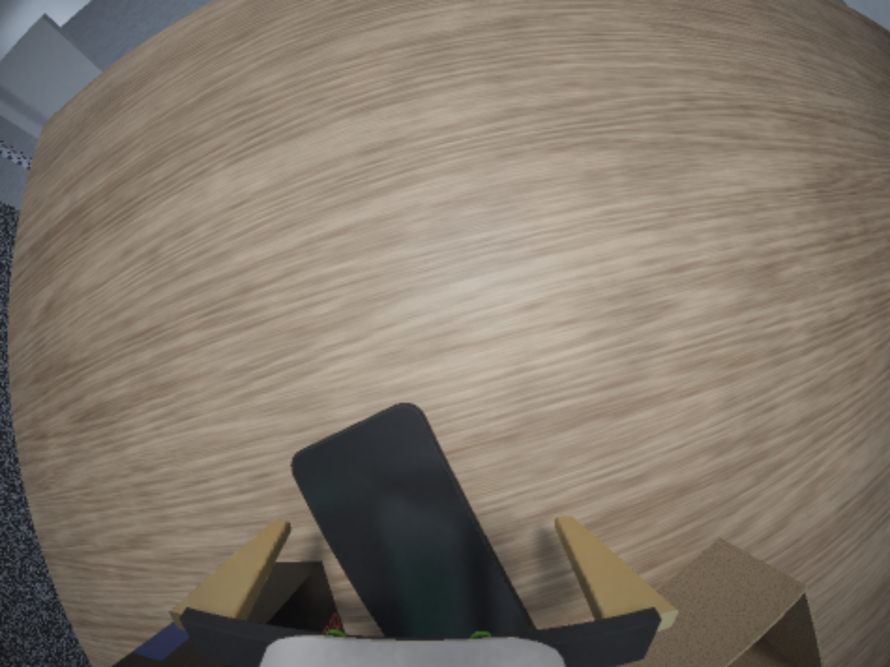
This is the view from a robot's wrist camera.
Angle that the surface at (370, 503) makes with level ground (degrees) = 0
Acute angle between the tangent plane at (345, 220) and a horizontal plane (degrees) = 0
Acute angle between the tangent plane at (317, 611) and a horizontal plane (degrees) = 90
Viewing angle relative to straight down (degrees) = 9
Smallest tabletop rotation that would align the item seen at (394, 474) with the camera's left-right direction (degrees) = 64
